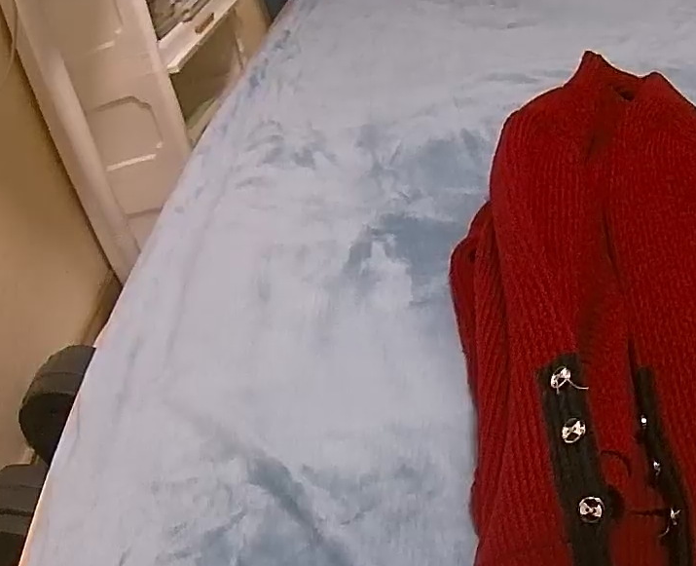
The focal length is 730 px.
Operator: How far is the blue bed at (277, 392) away from the point at (550, 71)? Answer in a sentence.
Robot: The vector from the blue bed at (277, 392) to the point at (550, 71) has a length of 61.2 cm.
